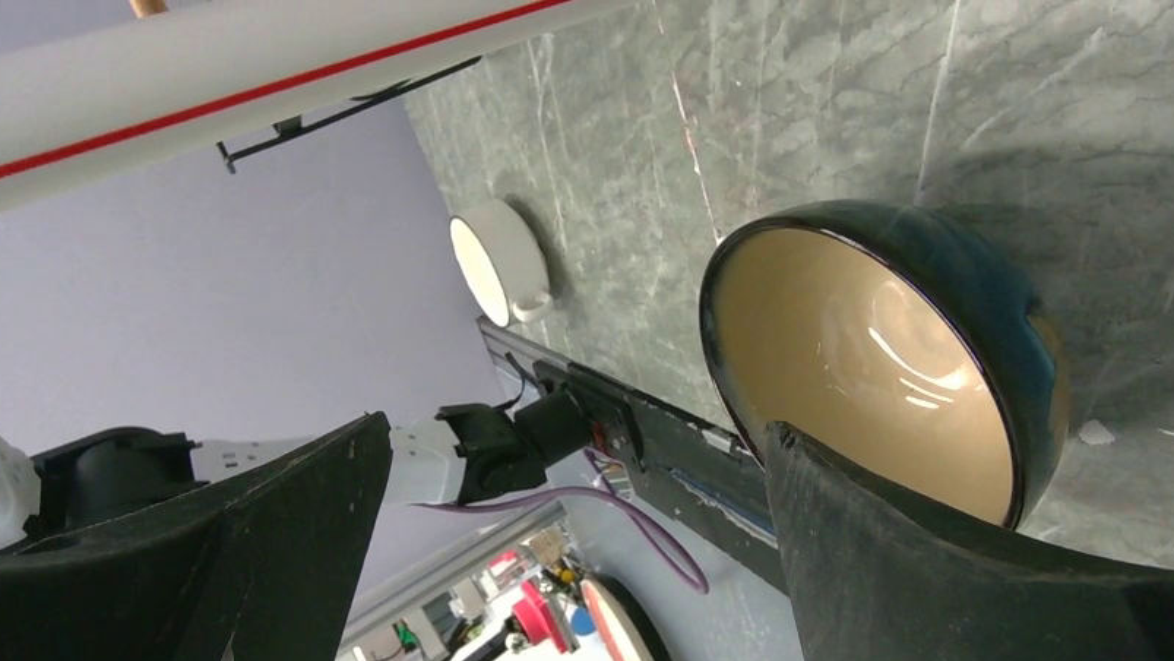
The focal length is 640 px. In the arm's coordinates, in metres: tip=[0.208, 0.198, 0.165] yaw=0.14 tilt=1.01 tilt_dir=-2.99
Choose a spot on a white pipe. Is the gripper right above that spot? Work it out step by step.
White pipe: pixel (92, 103)
Spot straight below the gripper: (985, 208)
Gap right in the picture ≈ -0.068 m
Gap up in the picture ≈ 0.068 m
Picture right, in the arm's axes = (cos(yaw), sin(yaw)) = (cos(0.14), sin(0.14)) = (0.990, 0.140)
Picture up, in the arm's axes = (-sin(yaw), cos(yaw)) = (-0.140, 0.990)
Move = gap right × picture right + gap up × picture up = -0.068 × (0.990, 0.140) + 0.068 × (-0.140, 0.990) = (-0.077, 0.058) m
Goal = tip + move = (0.208, 0.198) + (-0.077, 0.058) = (0.131, 0.256) m
Length of the move = √((-0.077)² + 0.058²) = 0.096 m
Lined up (within 0.02 m)? 0.096 ≥ 0.02, so no
